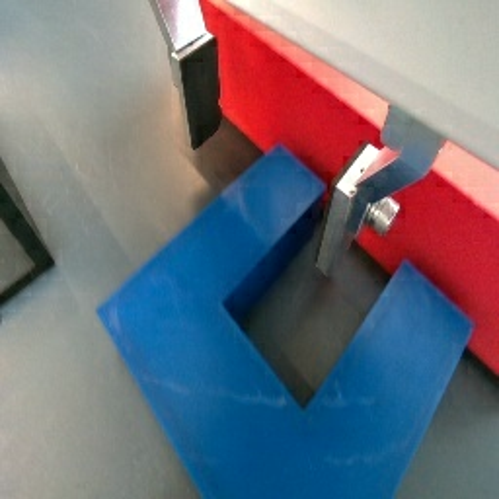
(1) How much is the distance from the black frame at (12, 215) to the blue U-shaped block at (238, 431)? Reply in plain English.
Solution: approx 112 mm
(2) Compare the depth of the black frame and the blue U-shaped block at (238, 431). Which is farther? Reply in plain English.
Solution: The black frame is the farther one.
